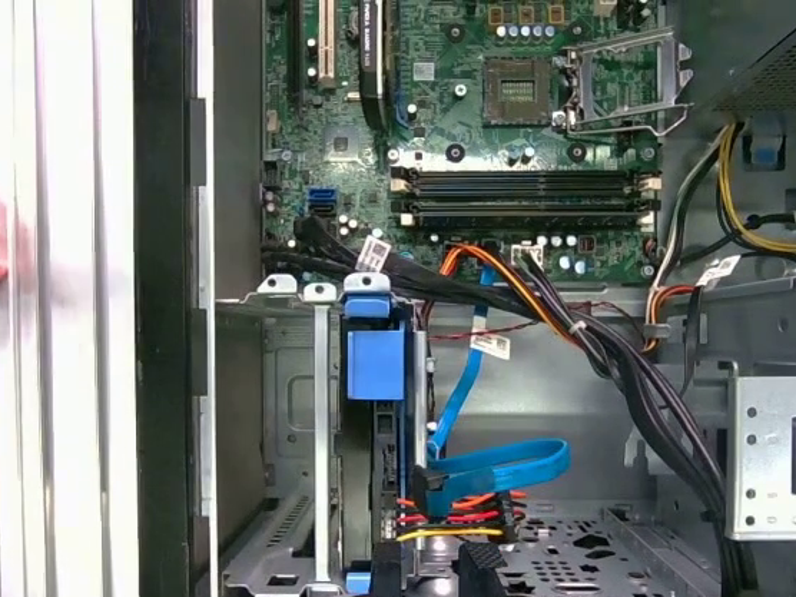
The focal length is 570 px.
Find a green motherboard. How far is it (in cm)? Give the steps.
Position in the image: (477, 93)
Opposite edges: (265, 141), (656, 141)
Span in pixels = 656 − 265 = 391 px
Actual span ≈ 24.3 cm
Distance = focal length × actual span / span in pixels = 570 × 24.3 / 391 = 35.4 cm
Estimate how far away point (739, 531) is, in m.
0.21
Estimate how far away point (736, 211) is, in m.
0.36
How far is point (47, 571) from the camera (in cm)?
38.6
